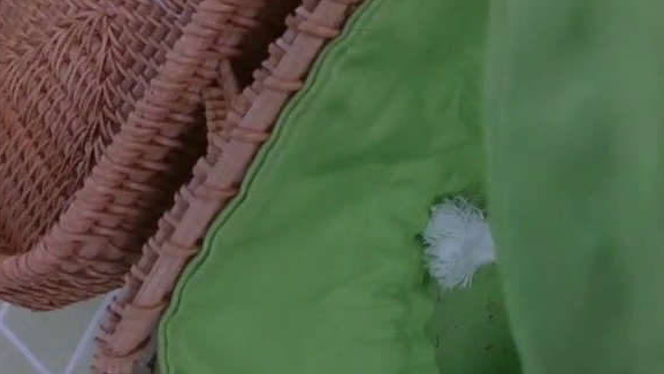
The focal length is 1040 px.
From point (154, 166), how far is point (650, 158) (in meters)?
0.179

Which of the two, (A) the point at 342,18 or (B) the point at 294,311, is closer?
(A) the point at 342,18

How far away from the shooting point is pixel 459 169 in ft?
0.959

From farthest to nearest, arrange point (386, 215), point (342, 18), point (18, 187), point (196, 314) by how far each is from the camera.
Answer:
point (18, 187) → point (386, 215) → point (196, 314) → point (342, 18)

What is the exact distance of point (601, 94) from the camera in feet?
0.269

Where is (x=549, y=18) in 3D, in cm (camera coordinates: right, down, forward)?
(1.8, -1.4, 8.6)

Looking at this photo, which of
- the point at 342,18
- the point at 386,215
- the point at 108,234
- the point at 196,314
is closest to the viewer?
the point at 342,18

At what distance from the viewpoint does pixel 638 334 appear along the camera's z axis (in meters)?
0.081

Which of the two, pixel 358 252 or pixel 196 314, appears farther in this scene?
pixel 358 252

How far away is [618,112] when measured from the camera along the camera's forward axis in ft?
0.265

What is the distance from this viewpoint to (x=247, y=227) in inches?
9.04

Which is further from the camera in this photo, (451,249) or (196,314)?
(451,249)

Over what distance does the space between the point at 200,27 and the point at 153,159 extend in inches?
1.34

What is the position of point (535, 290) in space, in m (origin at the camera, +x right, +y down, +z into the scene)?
(0.018, 0.009, 0.092)

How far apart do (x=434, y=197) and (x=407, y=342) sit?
0.136 ft

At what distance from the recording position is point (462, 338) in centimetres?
29.3

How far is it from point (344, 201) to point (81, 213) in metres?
0.065

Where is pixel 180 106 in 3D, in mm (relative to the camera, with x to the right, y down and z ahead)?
(-35, -18, 239)

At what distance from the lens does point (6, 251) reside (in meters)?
0.307

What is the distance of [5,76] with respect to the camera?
349 millimetres

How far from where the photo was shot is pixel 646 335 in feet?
0.264

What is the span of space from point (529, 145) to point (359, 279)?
0.192 metres
